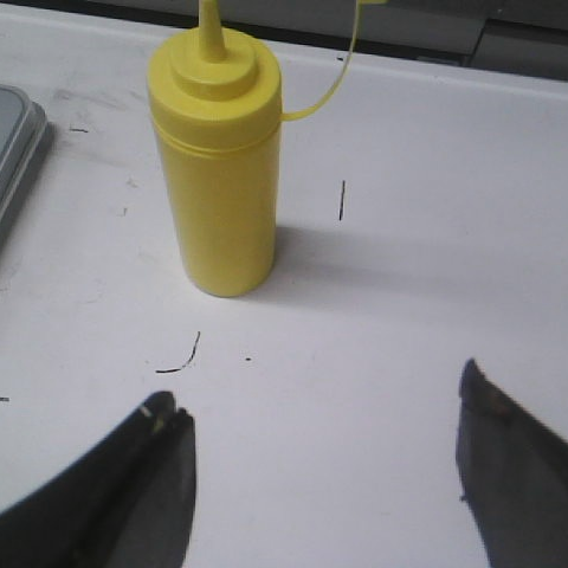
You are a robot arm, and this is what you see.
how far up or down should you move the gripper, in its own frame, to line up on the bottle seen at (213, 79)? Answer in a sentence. I'd say 59 millimetres up.
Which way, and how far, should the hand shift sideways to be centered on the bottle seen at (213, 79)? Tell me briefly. Close to 46 millimetres to the left.
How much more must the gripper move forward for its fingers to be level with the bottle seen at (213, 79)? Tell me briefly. About 163 millimetres.
